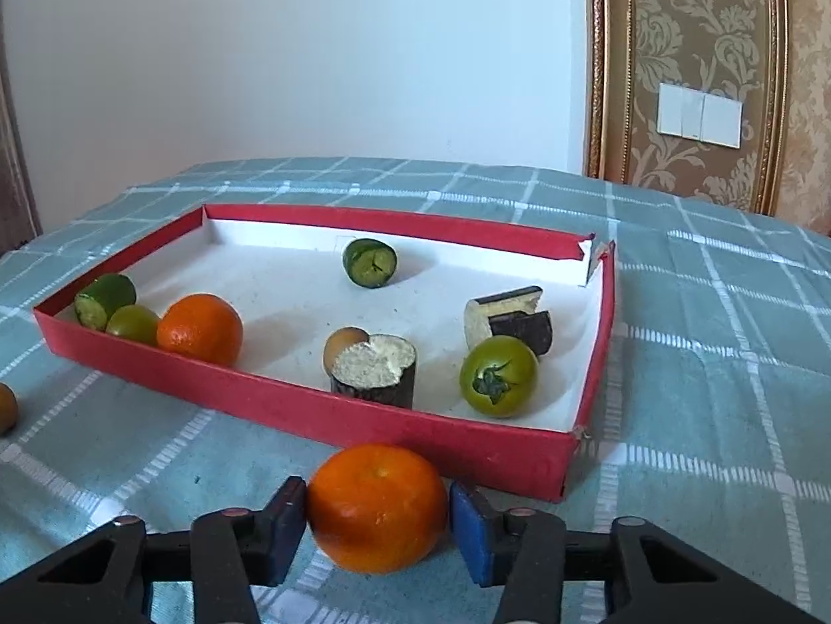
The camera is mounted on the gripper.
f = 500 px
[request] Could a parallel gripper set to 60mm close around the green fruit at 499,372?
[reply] Yep
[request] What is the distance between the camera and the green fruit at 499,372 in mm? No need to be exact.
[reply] 191
